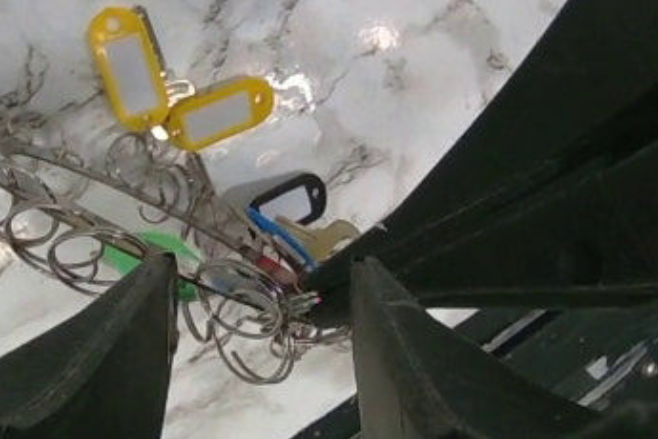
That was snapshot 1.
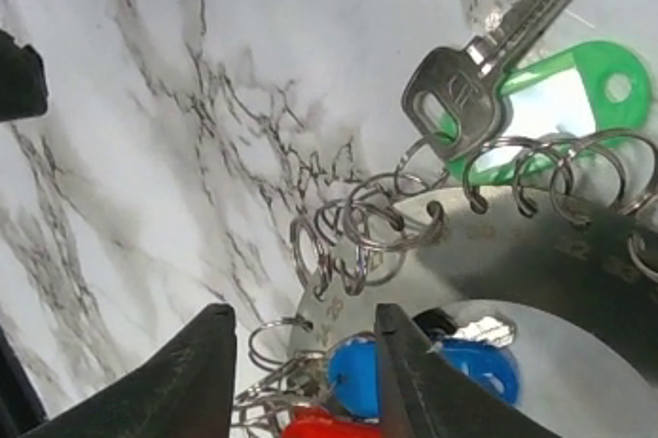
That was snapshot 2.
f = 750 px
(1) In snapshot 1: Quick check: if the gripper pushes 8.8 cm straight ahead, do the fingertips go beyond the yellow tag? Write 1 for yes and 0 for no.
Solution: 0
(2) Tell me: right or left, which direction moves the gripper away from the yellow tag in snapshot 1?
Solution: Right
